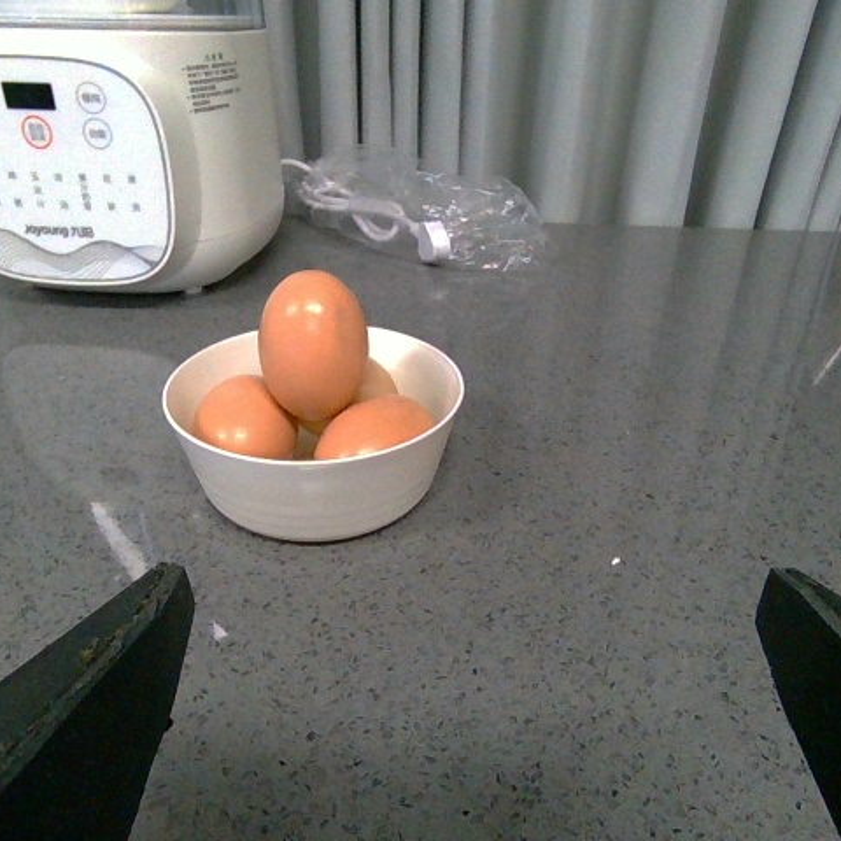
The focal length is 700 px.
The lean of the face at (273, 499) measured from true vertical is 15°.
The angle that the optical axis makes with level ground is 30°.
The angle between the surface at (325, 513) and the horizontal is 75°.
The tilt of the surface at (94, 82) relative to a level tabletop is 89°.
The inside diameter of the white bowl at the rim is 4.3 inches.
